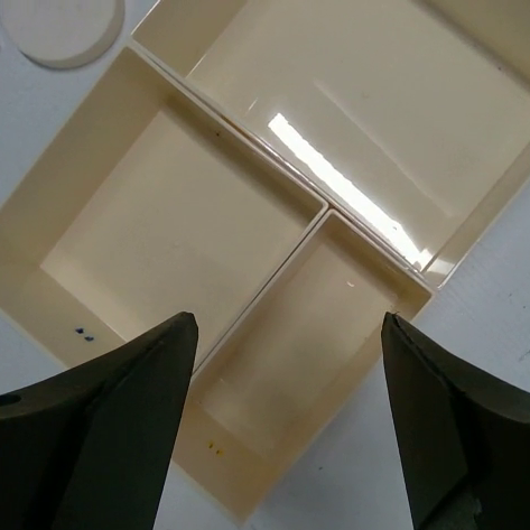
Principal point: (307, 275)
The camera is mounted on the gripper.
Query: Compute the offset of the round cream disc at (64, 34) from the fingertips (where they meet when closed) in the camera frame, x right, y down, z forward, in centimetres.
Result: (-16.7, -18.9, 16.0)
